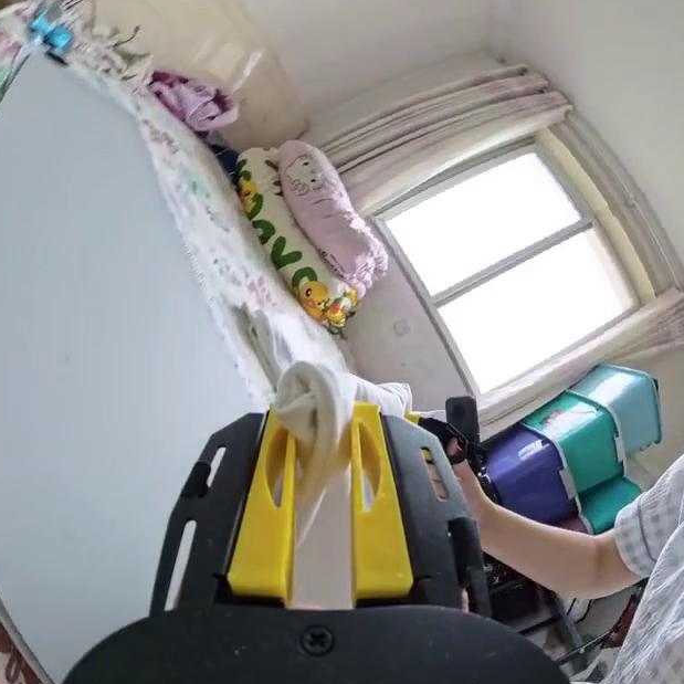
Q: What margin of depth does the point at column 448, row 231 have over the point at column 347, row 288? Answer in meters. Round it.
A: Looks like 0.6 metres.
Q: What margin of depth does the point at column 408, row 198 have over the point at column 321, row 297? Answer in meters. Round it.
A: Looks like 0.6 metres.
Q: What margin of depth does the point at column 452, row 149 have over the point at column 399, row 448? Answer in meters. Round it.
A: Looks like 1.3 metres.
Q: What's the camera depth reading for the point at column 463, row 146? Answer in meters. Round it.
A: The depth is 1.4 metres.
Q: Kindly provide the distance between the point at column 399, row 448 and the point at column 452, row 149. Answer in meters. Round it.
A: Roughly 1.8 metres in a straight line.
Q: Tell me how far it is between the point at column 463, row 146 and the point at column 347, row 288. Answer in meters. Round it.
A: About 1.1 metres.
